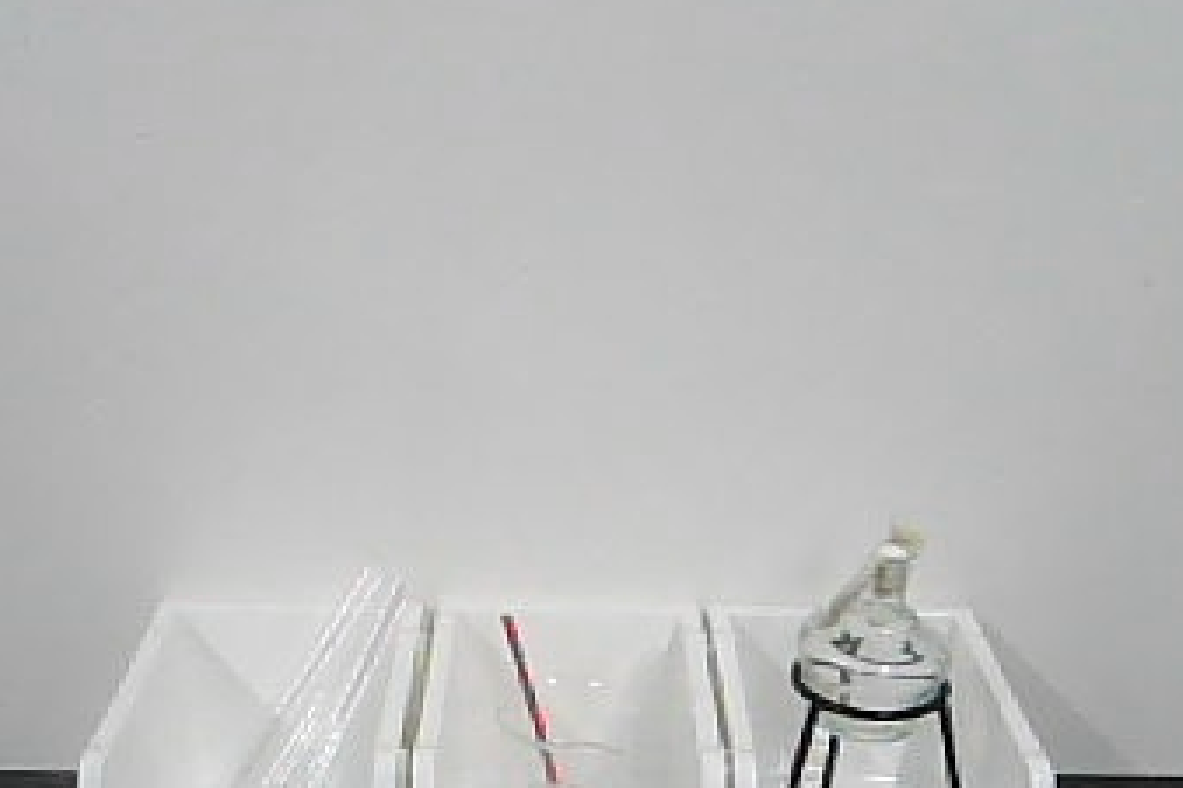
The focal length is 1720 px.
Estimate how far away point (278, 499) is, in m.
0.987
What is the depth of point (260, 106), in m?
0.900
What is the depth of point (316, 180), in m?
0.913
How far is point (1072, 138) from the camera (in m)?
0.904
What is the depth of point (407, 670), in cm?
96.4
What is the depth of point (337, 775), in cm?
102.3
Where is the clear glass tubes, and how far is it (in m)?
(316, 733), 0.995 m
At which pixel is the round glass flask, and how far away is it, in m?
(873, 667), 0.915 m
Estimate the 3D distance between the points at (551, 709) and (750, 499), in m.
0.169
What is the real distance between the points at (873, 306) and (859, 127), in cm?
9.5
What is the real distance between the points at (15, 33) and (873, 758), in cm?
62.1
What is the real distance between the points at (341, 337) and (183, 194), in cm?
11.1
